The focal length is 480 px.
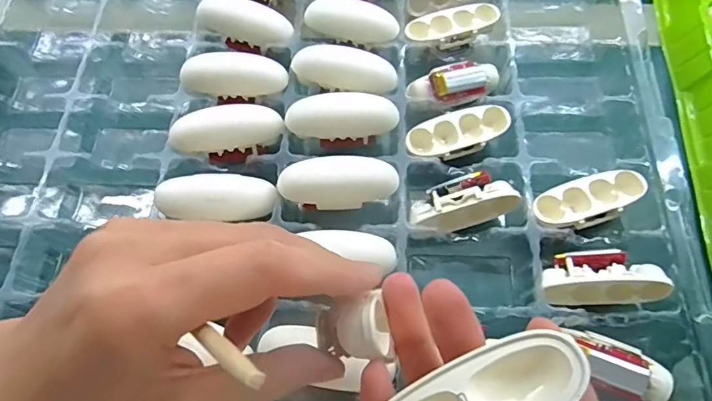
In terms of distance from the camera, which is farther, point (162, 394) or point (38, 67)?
point (38, 67)

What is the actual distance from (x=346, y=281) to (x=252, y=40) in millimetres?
236

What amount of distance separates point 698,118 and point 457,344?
27.0 cm

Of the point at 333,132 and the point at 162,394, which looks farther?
the point at 333,132

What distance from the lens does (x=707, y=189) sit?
0.287m

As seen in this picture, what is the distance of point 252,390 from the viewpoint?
0.488ft

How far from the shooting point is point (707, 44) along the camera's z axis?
0.309m

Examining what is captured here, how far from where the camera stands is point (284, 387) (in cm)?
15.2

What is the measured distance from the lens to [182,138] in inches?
11.12

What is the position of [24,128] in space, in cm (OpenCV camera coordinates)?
(-23.9, -5.2, 34.3)

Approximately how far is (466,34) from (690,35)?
152mm

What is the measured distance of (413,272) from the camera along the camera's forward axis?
28.1cm

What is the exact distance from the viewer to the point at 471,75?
0.300 metres

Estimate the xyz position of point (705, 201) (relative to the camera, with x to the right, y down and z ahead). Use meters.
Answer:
(0.211, 0.000, 0.286)

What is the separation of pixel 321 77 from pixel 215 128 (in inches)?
2.88

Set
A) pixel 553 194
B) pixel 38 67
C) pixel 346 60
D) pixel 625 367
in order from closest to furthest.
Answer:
1. pixel 625 367
2. pixel 553 194
3. pixel 346 60
4. pixel 38 67

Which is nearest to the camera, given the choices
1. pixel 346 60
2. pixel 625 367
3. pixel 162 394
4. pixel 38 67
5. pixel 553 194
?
pixel 162 394

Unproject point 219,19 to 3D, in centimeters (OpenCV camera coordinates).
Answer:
(-9.3, -12.3, 32.3)

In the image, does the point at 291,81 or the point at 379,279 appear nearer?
the point at 379,279

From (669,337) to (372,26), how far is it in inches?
10.00

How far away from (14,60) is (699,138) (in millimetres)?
478

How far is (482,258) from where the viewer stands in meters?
0.285

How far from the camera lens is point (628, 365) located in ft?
0.756
